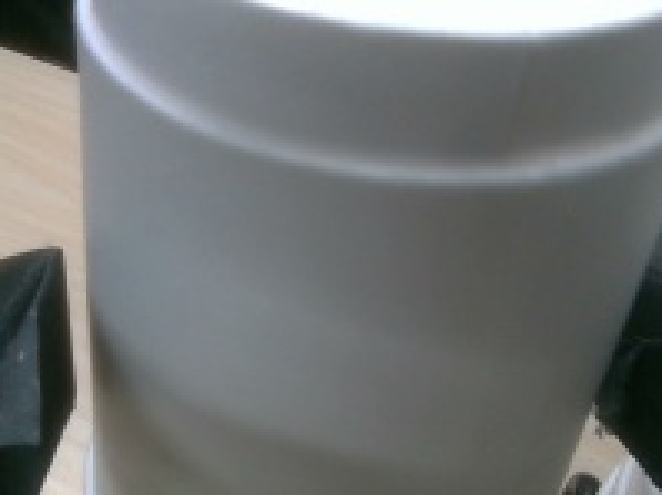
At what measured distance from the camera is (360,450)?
0.074 m

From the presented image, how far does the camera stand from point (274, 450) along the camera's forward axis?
0.245 ft

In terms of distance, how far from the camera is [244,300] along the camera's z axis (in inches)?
2.60

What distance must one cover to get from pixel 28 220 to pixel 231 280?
1.260 feet

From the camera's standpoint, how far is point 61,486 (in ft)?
0.959

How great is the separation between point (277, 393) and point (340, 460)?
0.010 metres

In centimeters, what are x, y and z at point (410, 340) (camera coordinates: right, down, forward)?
(0.7, 0.8, 6.7)

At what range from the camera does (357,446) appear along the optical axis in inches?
2.90

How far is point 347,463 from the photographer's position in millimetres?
75

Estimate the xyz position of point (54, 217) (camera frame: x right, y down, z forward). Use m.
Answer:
(-0.163, -0.018, 0.414)

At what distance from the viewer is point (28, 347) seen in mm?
79

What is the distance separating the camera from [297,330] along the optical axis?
6.6 centimetres

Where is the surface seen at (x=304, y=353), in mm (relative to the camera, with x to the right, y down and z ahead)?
(-3, 10, 68)

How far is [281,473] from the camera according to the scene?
3.01 inches
